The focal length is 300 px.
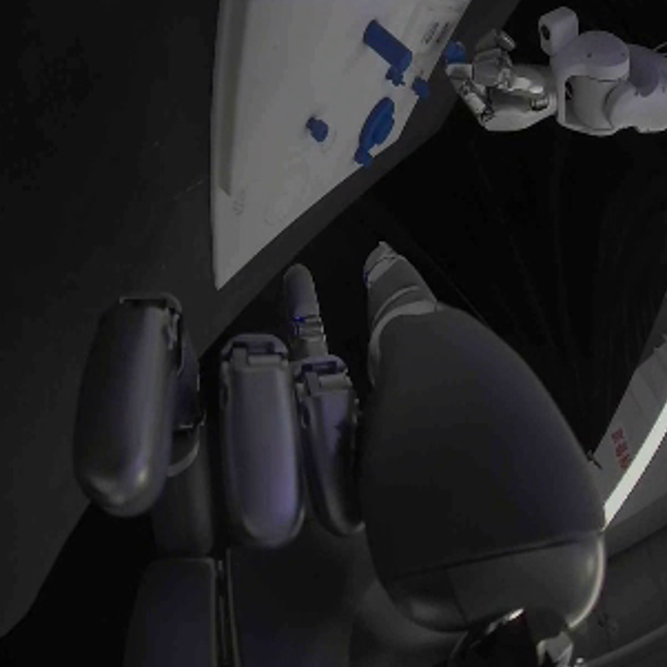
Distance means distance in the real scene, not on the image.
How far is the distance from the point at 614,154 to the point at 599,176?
0.375 feet

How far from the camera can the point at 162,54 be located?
4.18 inches

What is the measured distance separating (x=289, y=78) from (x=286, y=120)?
0.030 m

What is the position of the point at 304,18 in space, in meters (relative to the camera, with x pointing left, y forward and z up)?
(0.021, 0.129, 0.136)

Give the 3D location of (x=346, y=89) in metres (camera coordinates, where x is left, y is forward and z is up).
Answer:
(-0.006, 0.216, 0.161)

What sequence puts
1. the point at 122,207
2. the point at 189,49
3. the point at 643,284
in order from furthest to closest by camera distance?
the point at 643,284 > the point at 122,207 > the point at 189,49

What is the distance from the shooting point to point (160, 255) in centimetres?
19.7

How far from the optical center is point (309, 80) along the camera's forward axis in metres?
0.172

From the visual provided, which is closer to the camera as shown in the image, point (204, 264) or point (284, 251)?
point (204, 264)

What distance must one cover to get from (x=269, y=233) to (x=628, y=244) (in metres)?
1.217

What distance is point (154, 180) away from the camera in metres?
0.152

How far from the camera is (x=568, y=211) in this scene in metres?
0.748

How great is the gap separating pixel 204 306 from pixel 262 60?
21.2 centimetres

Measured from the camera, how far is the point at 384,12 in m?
0.170

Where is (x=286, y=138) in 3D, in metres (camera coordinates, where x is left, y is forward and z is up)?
(0.036, 0.199, 0.112)

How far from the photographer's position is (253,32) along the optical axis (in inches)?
4.52

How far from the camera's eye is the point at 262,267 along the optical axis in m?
0.373

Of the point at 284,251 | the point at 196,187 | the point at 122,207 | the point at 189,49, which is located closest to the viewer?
the point at 189,49

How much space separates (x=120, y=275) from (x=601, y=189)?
1.232 meters

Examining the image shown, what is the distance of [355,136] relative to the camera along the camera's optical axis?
32.9 centimetres

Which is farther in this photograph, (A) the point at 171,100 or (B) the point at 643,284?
(B) the point at 643,284

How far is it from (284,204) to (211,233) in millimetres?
92
